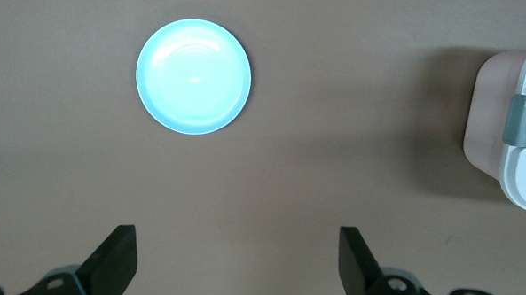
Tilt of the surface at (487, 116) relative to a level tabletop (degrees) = 84
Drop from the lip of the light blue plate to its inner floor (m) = 0.010
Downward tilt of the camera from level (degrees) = 76
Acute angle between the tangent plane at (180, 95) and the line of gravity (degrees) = 89
